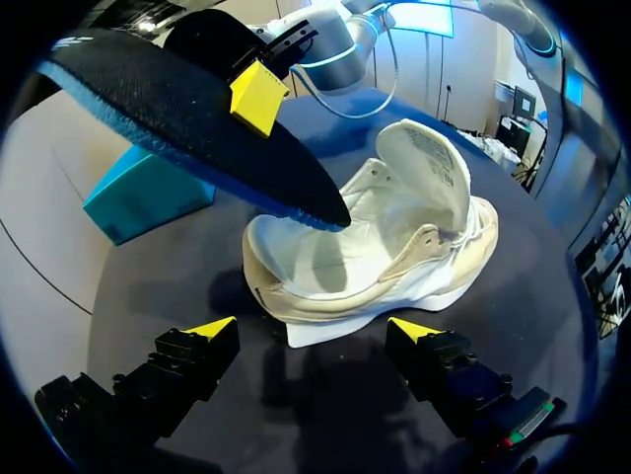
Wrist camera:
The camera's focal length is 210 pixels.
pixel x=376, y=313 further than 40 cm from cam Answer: no
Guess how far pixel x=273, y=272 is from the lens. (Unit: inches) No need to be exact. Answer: It's about 5 in away.
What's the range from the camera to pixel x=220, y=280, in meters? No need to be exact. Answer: Its depth is about 0.24 m.
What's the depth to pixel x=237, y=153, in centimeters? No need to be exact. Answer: Looks like 6 cm.
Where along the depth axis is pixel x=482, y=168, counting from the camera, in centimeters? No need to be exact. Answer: It's about 32 cm away.
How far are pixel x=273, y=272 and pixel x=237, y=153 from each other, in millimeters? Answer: It comes to 75 mm.
